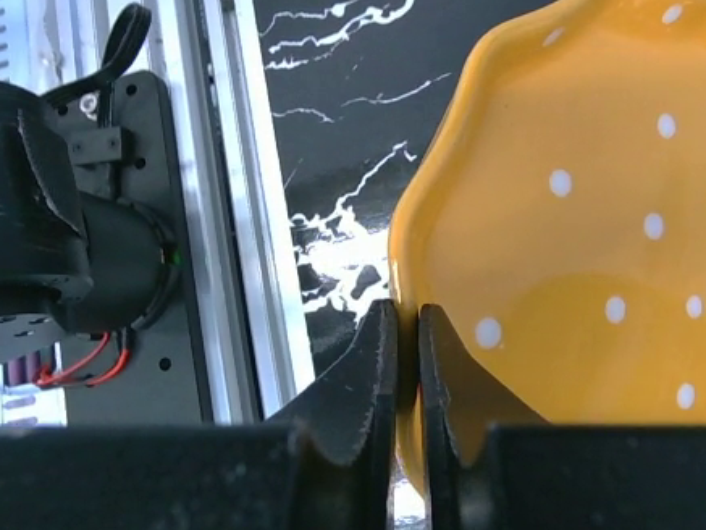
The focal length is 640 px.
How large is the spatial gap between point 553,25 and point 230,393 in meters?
0.22

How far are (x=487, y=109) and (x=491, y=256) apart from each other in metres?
0.04

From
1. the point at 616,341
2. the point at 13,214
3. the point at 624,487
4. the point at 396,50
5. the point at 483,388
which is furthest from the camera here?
the point at 396,50

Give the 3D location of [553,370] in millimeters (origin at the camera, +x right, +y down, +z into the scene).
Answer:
(53, 28, 166)

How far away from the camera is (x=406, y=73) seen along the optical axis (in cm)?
30.1

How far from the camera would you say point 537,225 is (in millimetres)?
165

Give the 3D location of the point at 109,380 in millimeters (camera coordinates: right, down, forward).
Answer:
(-116, 55, 317)

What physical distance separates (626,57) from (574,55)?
0.72 inches

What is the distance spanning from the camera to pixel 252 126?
322 millimetres

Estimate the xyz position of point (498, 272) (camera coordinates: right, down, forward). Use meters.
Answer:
(0.038, 0.002, 0.162)

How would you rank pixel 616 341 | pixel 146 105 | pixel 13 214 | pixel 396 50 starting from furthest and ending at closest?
pixel 146 105, pixel 396 50, pixel 13 214, pixel 616 341

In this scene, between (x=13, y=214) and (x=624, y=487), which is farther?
(x=13, y=214)

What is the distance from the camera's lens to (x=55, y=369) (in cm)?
33.0

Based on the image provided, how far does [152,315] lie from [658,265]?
0.23 m

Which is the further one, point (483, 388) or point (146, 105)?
point (146, 105)

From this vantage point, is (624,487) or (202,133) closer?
(624,487)

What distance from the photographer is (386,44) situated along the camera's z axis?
0.31 m

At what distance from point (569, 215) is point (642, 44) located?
5.9cm

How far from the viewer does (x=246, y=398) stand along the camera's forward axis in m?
0.32

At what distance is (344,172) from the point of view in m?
0.30

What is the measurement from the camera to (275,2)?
1.068 ft

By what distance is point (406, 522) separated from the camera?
0.28 meters

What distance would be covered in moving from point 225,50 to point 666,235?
0.25 m
